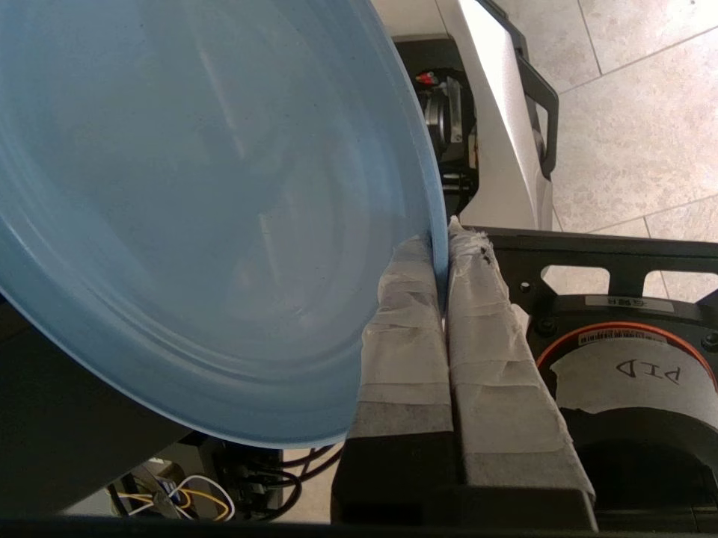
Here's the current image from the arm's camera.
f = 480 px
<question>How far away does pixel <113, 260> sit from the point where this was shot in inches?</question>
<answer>Around 8.3 in</answer>
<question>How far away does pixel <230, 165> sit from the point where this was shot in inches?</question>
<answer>Around 7.0 in</answer>
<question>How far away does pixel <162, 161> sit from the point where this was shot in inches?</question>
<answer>Around 7.4 in</answer>
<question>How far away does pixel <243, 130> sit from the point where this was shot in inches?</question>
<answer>Around 6.5 in</answer>
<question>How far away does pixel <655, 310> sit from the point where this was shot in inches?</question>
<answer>Around 8.4 in</answer>
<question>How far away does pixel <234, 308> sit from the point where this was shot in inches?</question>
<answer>Around 8.1 in</answer>
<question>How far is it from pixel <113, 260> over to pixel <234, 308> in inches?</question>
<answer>Around 2.2 in</answer>
